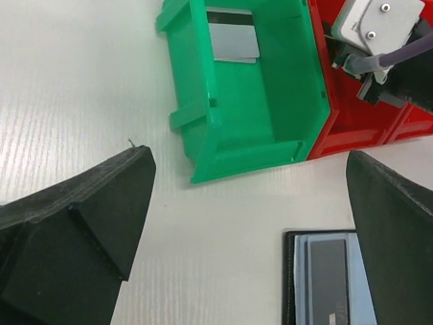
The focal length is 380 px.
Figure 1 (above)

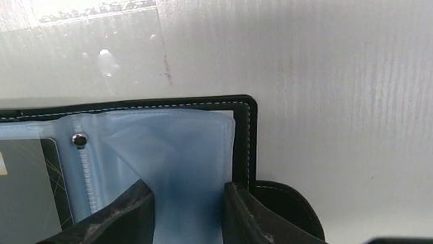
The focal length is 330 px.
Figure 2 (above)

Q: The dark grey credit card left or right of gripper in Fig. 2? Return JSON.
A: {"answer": "left"}
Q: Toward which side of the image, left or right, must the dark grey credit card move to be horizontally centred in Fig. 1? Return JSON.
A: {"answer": "left"}
